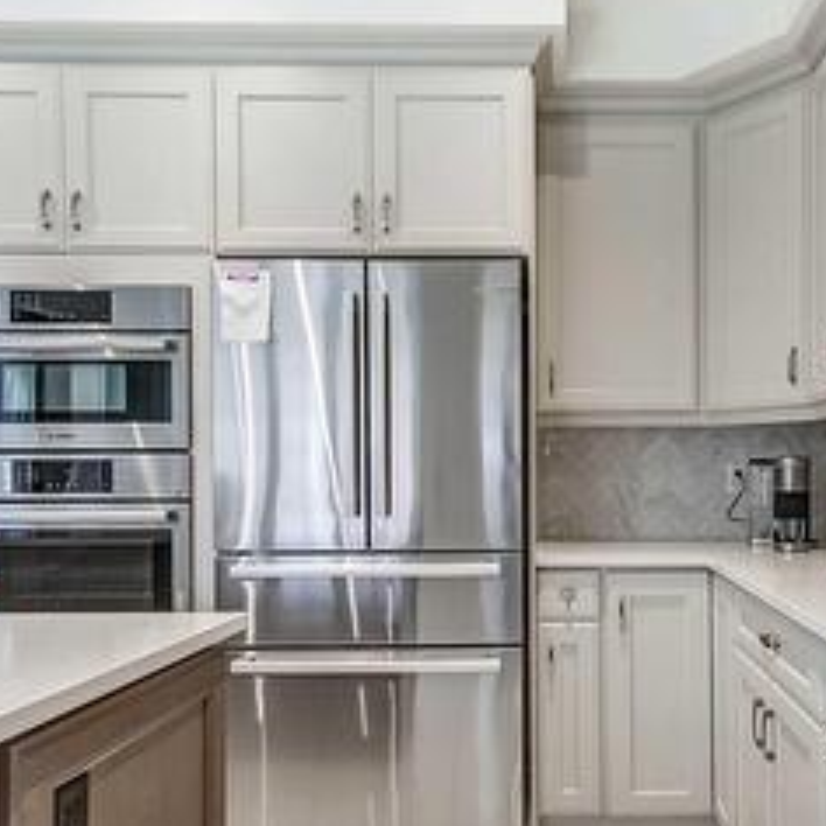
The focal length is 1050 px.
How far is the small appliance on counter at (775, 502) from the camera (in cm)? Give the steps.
Opposite edges: (780, 454), (780, 550)
True size ≈ 30.8 cm
Size in the image = 550 − 454 = 96 px
Distance from the camera = focal length × true size / size in the image = 1050 × 30.8 / 96 = 336.9 cm
